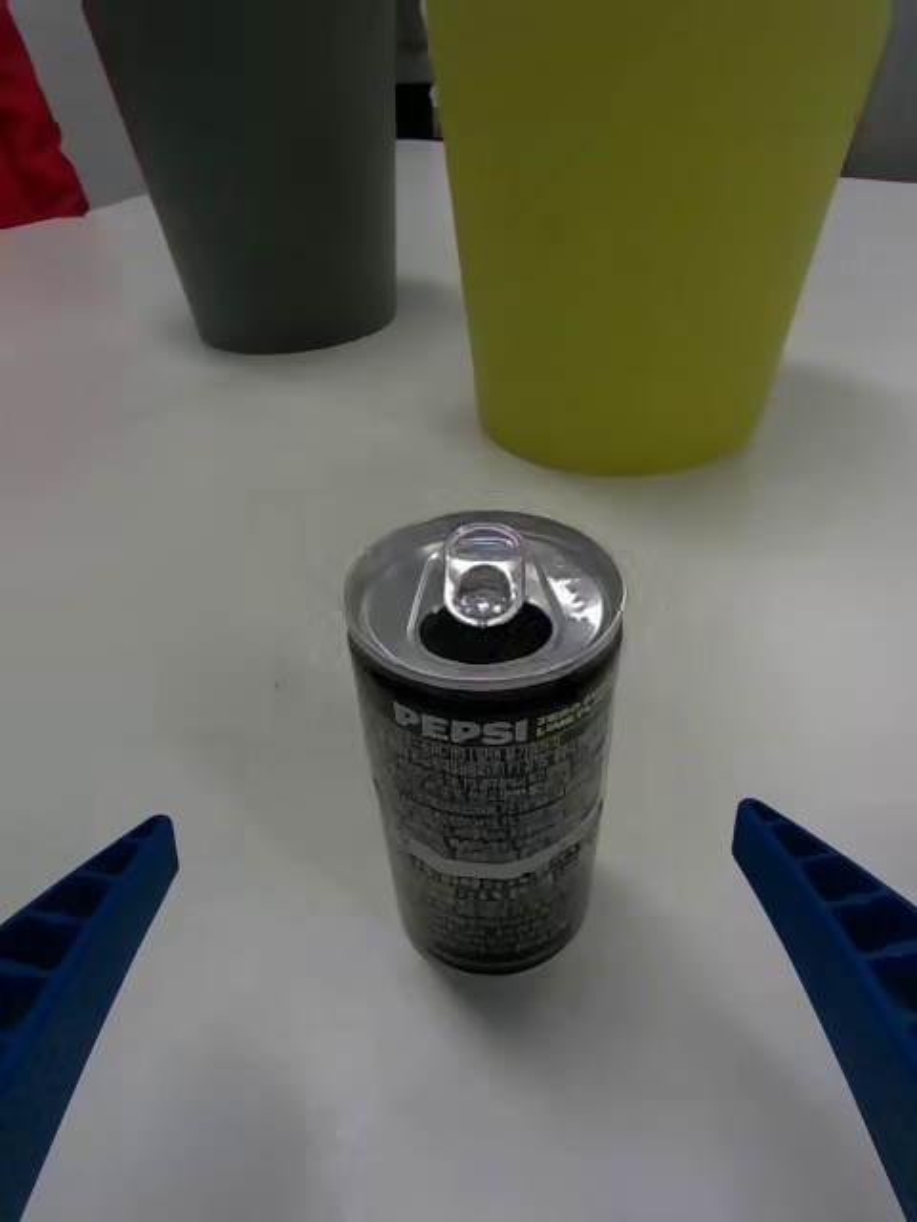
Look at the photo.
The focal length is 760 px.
The can seen at <486, 684> measures 0.047 m across.
